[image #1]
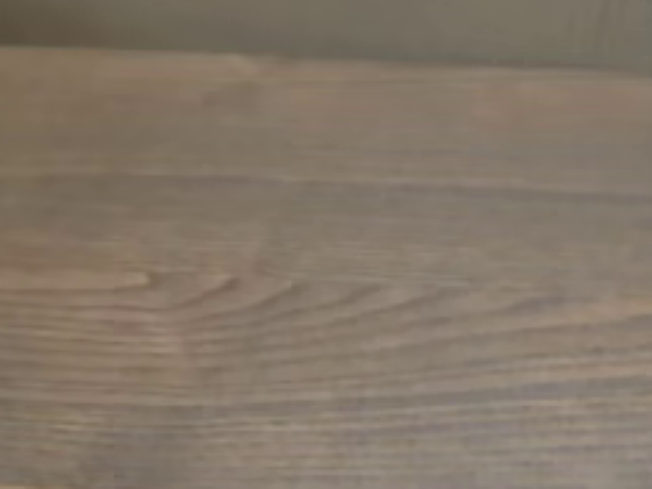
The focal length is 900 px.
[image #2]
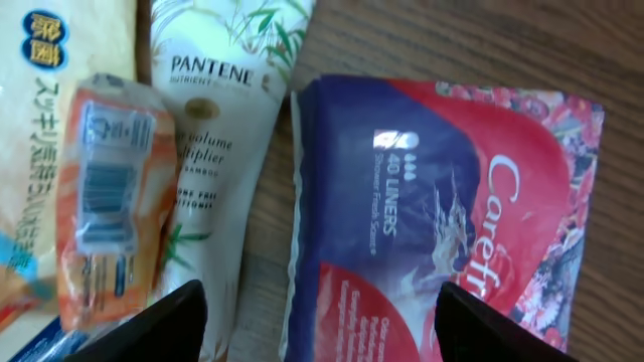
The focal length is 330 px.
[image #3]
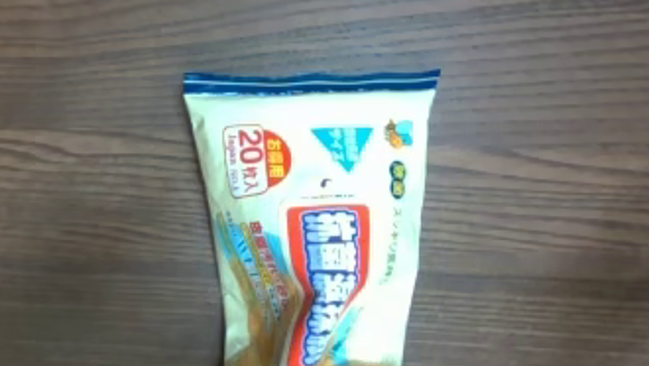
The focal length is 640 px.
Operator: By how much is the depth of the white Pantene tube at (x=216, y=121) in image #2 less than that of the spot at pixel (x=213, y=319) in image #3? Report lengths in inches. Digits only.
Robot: 9.3
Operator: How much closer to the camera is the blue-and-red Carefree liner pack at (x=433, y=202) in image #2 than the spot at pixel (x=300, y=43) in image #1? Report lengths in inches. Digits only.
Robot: 19.5
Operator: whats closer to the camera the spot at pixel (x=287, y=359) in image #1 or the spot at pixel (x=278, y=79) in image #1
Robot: spot at pixel (x=287, y=359) in image #1
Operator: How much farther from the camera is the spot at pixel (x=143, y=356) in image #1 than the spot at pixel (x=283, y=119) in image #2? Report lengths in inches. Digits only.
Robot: 7.6
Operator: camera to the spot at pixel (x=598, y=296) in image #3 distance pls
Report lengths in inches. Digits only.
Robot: 15.5
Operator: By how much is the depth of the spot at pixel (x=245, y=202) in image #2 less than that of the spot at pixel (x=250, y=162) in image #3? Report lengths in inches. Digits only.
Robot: 7.3
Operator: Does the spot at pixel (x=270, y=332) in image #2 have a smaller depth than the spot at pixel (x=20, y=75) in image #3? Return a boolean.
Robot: True
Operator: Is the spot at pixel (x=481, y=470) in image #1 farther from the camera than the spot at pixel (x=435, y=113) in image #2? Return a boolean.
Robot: True
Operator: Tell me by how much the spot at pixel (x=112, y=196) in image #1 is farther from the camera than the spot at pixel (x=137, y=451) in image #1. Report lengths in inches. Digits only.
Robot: 5.4
